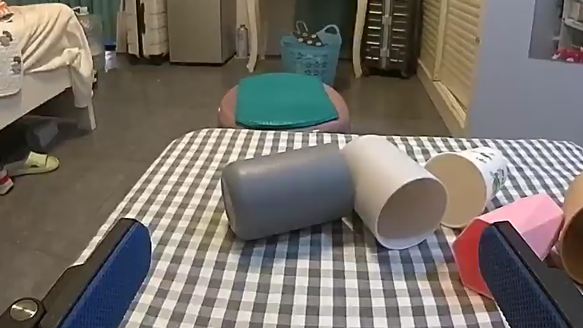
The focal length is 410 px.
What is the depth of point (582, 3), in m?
1.324
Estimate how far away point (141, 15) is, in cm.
272.2
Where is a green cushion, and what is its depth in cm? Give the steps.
Position in the image: (274, 101)
Edge pixels: (236, 101), (330, 101)
Apparent size = 330 − 236 = 94 px
Actual size ≈ 18.6 cm
Depth = focal length × actual size ÷ apparent size = 410 × 18.6 ÷ 94 = 81.1 cm
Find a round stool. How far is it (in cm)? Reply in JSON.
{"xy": [226, 113], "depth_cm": 76.0}
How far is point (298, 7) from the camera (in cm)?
281.7
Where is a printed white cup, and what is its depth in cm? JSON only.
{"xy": [470, 176], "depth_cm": 34.3}
